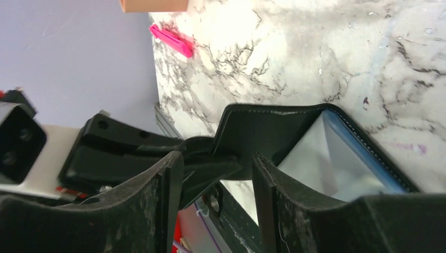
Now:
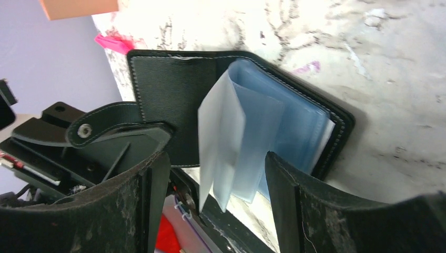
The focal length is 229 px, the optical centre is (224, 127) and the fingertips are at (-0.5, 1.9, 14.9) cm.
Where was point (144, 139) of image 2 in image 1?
[211, 170]
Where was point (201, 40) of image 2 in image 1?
[286, 76]
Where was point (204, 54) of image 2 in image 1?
[300, 107]
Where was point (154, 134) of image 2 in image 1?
[224, 167]
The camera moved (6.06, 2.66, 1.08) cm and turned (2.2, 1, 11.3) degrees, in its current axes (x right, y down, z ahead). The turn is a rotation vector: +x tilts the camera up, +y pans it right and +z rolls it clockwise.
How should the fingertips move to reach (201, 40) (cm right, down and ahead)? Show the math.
In image 1: (286, 76)
Lens distortion: small
With the camera's turn undone = (286, 76) rotated by (-2.2, -1, -11.3) degrees = (271, 75)
Disparity in x = 271 - 201 = 70 px
Pixels from centre = 271 - 224 = 47 px
Depth = (focal length · move right - pixels from centre · move ahead) / disparity = (229 · 6.06 - 47 · 1.08) / 70 = (1387.74 - 50.76) / 70 = 1336.98 / 70 = 19.1 cm
Right of the camera = (x - centre x) · depth / focal length = (201 - 224) · 19.1 / 229 = -1.9 cm
Down from the camera = (y - centre y) · depth / focal length = (40 - 127) · 19.1 / 229 = -7.3 cm
Offset = (right, down, depth) - fingertips = (-1.9, -7.3, 19.1) - (-0.5, 1.9, 14.9) = (-1.4, -9.2, 4.2) cm
Between the fingers? no
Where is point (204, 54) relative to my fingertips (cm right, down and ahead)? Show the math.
In image 1: (300, 107)
Lens distortion: small
With the camera's turn undone = (300, 107) rotated by (-2.2, -1, -11.3) degrees = (291, 102)
Disparity in x = 291 - 204 = 87 px
Pixels from centre = 291 - 224 = 67 px
Depth = (focal length · move right - pixels from centre · move ahead) / disparity = (229 · 6.06 - 67 · 1.08) / 87 = (1387.74 - 72.36) / 87 = 1315.38 / 87 = 15.1 cm
Right of the camera = (x - centre x) · depth / focal length = (204 - 224) · 15.1 / 229 = -1.3 cm
Down from the camera = (y - centre y) · depth / focal length = (54 - 127) · 15.1 / 229 = -4.8 cm
Offset = (right, down, depth) - fingertips = (-1.3, -4.8, 15.1) - (-0.5, 1.9, 14.9) = (-0.8, -6.7, 0.2) cm
Between the fingers? no
